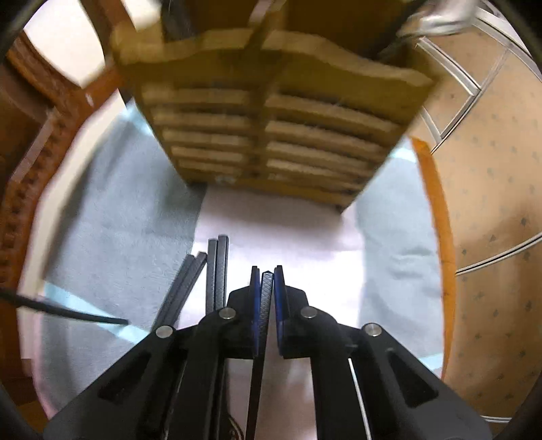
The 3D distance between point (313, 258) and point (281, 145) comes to 0.075 meters.
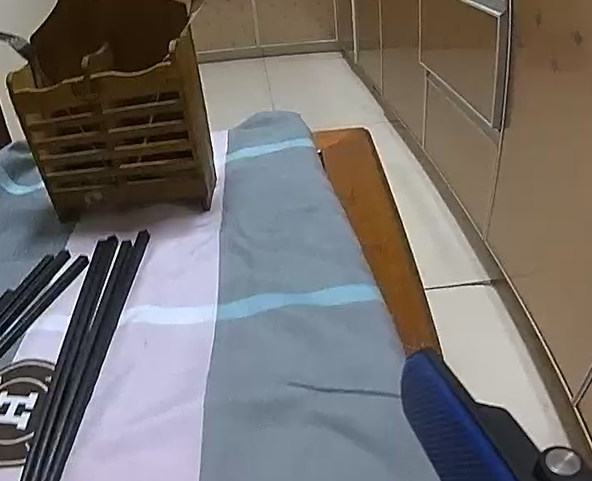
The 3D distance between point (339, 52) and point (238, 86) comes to 0.578 meters.
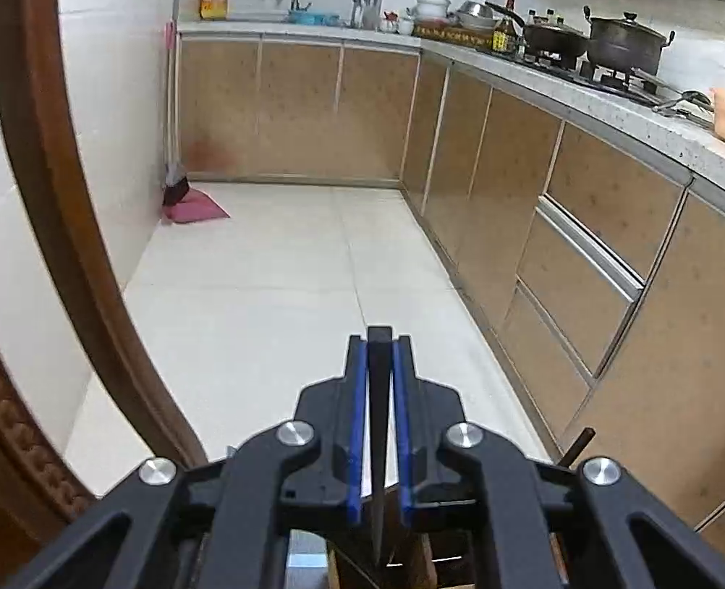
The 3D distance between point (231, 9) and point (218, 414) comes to 2.113 meters.
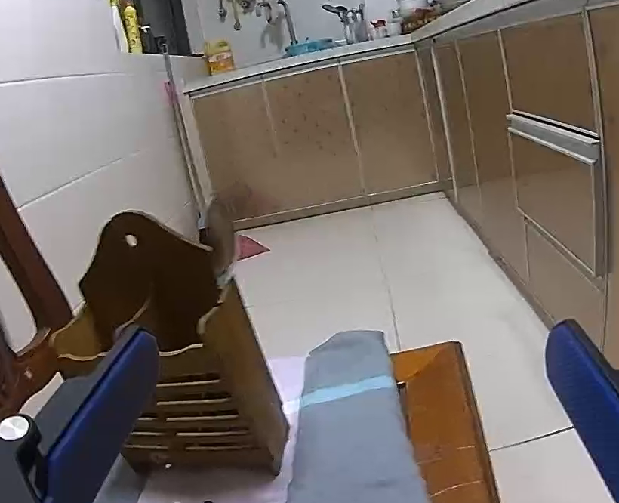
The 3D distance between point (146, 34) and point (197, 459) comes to 1.977 meters.
